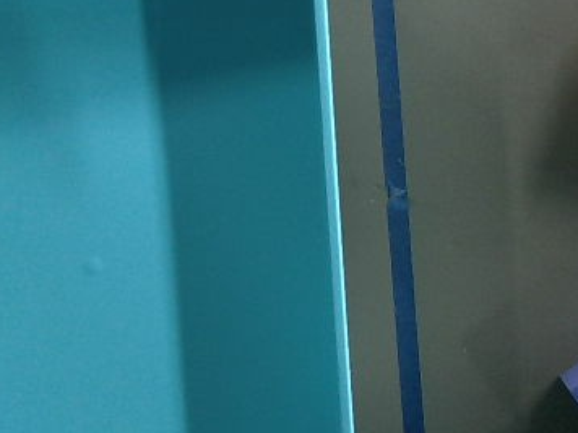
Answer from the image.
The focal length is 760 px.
Query: How far does the camera sit from the teal box at pixel (x=99, y=190) in cm? Return JSON.
Result: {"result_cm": 36}
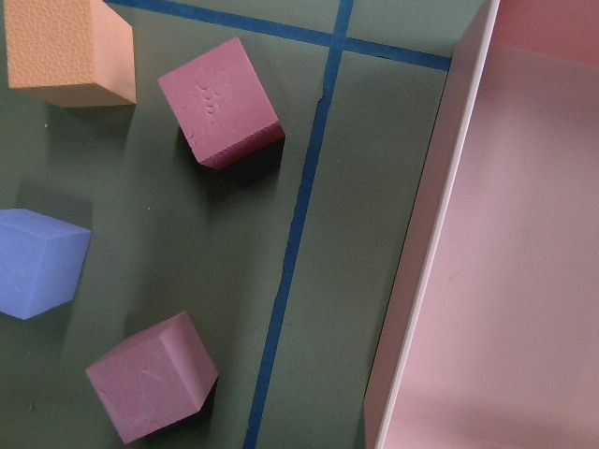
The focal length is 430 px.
Query: How far does the camera sit from the pink tray at pixel (x=497, y=243) in cm? Return JSON.
Result: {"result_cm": 33}
